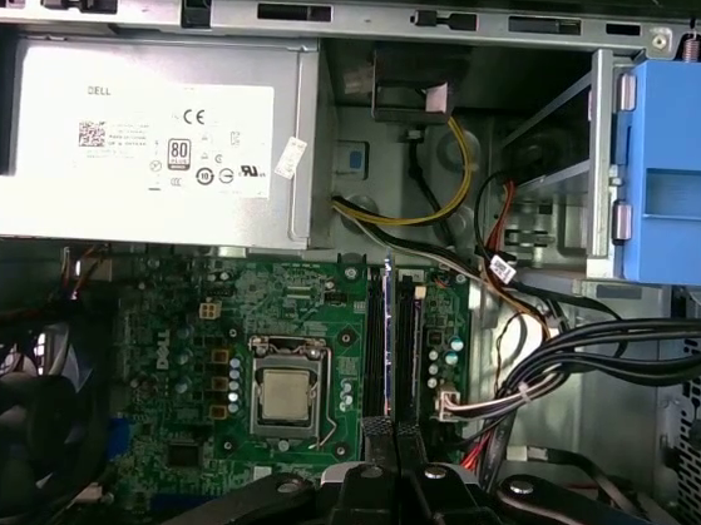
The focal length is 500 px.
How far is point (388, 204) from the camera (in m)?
0.34
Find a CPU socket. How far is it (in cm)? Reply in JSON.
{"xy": [287, 375], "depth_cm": 32.3}
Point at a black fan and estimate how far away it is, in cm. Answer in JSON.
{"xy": [43, 395], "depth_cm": 22.5}
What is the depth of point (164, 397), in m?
0.33
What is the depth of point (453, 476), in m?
0.11
